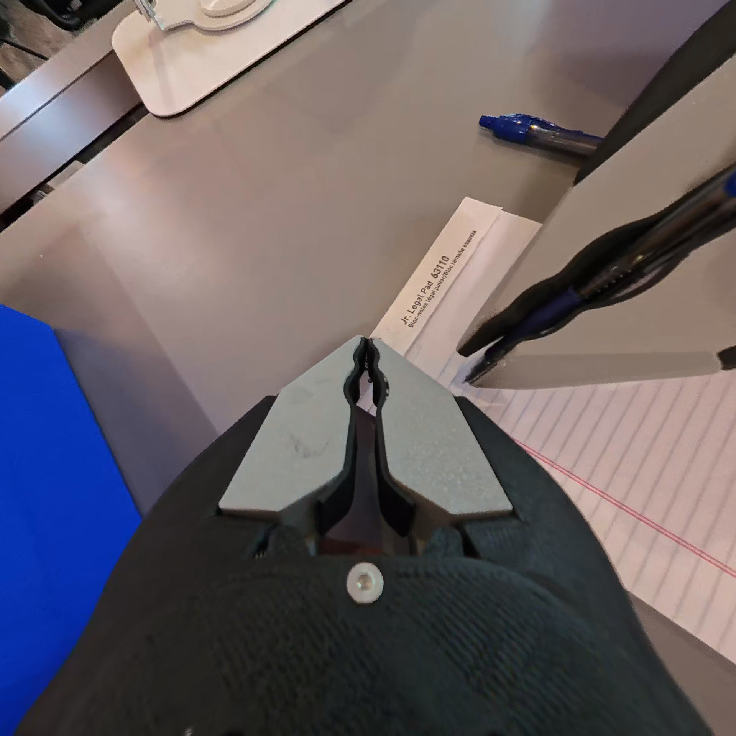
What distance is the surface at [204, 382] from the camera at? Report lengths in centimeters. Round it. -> I'd estimate 17 centimeters.
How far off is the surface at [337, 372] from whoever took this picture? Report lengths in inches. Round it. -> I'd say 4 inches.
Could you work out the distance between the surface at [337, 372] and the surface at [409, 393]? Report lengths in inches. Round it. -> About 1 inch.
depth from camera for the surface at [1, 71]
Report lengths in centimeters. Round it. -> 149 centimeters or so.
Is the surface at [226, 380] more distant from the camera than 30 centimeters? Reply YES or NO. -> NO
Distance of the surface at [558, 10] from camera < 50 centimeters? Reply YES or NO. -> YES
